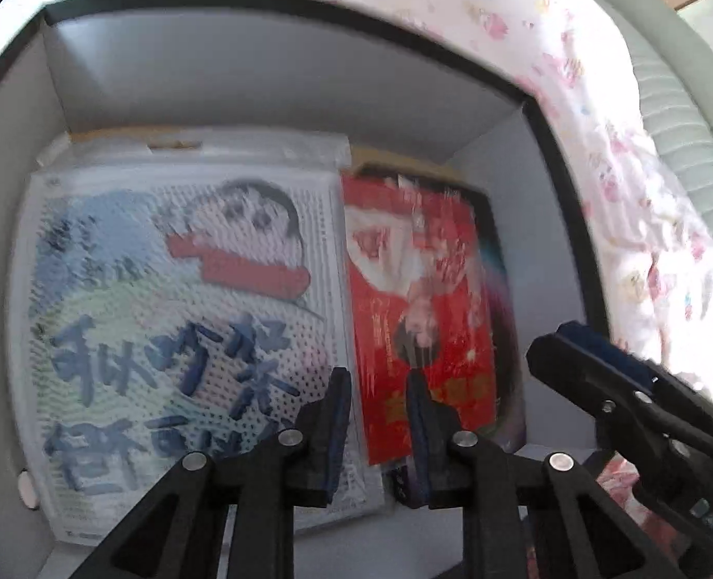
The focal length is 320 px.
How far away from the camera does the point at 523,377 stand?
7.42 inches

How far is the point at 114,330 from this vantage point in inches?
3.88

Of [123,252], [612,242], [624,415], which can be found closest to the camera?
[624,415]

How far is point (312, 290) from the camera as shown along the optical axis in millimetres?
137

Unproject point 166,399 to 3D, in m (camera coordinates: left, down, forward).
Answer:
(0.074, 0.042, 0.103)

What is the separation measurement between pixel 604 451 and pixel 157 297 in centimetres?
24.5

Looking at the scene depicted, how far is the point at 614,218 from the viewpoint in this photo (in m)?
0.309

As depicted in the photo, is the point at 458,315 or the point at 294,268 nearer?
the point at 294,268

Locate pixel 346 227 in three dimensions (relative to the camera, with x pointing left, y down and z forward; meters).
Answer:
(0.005, -0.030, 0.151)

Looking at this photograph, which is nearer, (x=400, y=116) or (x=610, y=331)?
(x=610, y=331)

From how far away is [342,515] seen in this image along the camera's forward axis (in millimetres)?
122

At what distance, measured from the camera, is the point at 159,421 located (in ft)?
0.326

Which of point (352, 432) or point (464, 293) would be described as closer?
point (352, 432)

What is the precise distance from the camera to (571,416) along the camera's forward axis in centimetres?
15.4

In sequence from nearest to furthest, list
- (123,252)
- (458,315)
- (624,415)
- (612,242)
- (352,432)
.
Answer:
(624,415) → (123,252) → (352,432) → (458,315) → (612,242)

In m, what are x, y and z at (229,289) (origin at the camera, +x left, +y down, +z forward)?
(0.051, 0.000, 0.122)

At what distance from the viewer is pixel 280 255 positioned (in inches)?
5.27

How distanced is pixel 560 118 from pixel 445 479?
50.2cm

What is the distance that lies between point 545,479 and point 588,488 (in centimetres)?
1.2

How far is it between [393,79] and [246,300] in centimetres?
13.5

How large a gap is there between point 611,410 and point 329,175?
16.1 cm

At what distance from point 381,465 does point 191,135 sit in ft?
0.610

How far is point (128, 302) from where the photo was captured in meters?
0.103
